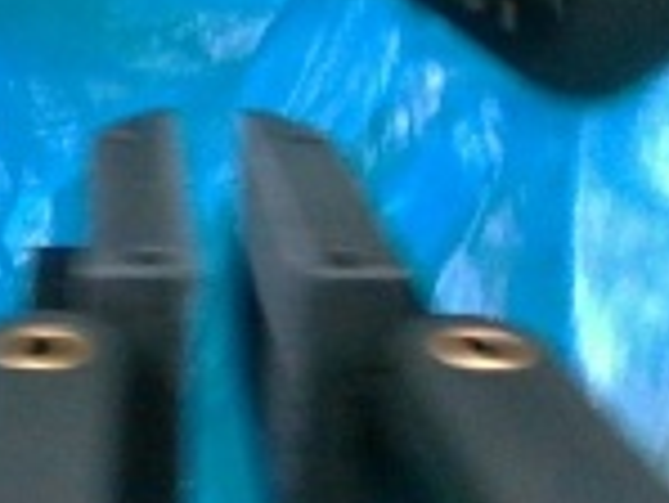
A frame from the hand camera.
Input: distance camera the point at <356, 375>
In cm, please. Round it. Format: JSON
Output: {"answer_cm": 8}
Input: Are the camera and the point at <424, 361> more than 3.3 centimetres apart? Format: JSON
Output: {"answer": true}
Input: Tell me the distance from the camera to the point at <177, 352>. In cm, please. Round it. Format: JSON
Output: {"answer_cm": 8}
